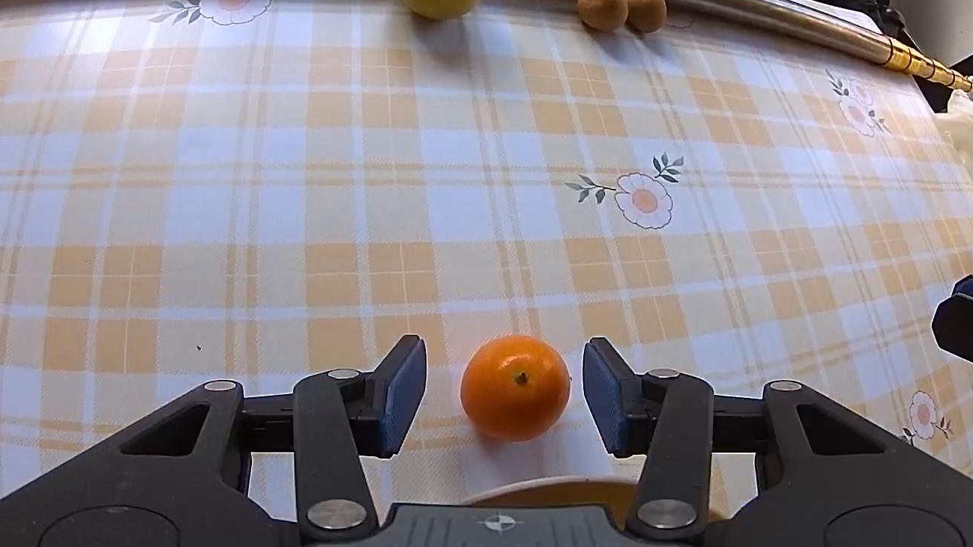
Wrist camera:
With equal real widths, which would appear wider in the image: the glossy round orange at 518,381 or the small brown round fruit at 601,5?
the glossy round orange

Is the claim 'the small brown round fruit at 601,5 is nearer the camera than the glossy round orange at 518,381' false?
yes

